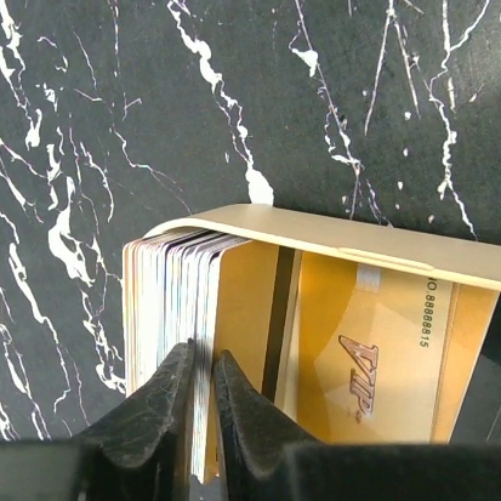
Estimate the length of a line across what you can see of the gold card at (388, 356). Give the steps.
Real size ≈ 4.9 cm
Edge pixels: (300, 345), (441, 363)
Size in pixels = √((441 − 300)² + (363 − 345)²) = 142 px
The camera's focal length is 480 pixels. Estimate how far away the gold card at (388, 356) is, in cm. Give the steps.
Distance = focal length × real size ÷ size in pixels = 480 × 4.9 ÷ 142 = 16.6 cm
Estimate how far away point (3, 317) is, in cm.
32.5
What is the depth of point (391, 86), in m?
0.149
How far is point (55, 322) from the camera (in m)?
0.293
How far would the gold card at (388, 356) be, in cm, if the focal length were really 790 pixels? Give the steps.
Distance = focal length × real size ÷ size in pixels = 790 × 4.9 ÷ 142 = 27.3 cm
